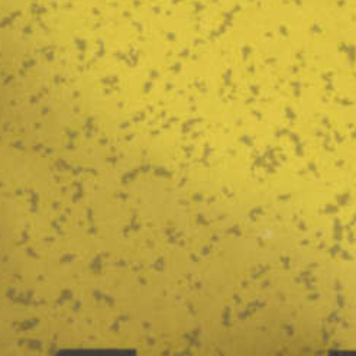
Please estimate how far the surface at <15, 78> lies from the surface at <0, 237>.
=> Looks like 1.6 inches.
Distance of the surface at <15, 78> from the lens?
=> It's about 7.1 inches away.
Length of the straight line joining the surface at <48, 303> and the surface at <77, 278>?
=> Best guess: 0.3 inches.
